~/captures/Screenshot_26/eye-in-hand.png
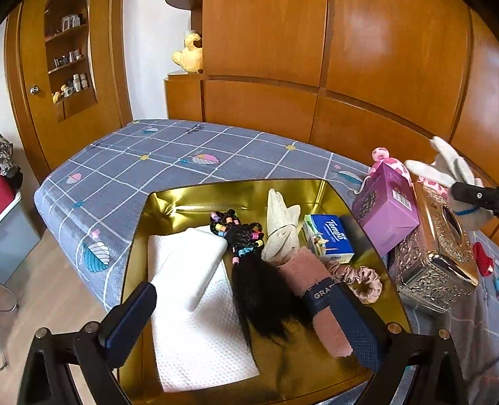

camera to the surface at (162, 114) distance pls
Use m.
1.482
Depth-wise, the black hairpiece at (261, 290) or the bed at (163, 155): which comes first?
black hairpiece
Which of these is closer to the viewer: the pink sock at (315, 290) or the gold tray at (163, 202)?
pink sock
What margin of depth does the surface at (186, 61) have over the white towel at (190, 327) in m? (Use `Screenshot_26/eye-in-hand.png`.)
0.442
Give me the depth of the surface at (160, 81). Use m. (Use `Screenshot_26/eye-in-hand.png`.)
1.282
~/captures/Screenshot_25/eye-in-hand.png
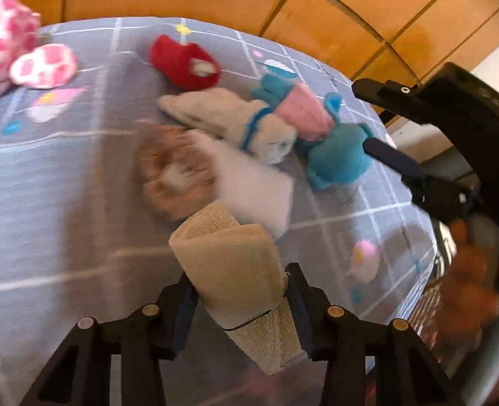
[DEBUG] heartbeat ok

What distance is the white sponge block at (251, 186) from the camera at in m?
0.168
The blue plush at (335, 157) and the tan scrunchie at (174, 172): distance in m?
0.151
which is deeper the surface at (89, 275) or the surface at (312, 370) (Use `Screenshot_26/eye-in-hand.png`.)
surface at (89, 275)
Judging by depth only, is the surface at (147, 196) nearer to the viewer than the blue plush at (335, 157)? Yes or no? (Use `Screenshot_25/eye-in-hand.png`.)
yes
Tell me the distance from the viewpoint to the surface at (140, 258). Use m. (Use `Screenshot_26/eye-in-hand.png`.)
0.217
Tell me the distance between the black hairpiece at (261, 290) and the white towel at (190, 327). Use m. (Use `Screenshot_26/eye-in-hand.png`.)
0.085
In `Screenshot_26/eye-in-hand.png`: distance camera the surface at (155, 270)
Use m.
0.229
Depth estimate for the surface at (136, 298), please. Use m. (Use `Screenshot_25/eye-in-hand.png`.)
0.113
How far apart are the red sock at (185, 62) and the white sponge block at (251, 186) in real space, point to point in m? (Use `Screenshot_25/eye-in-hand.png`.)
0.134
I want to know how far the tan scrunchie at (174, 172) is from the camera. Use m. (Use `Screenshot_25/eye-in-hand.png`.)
0.142
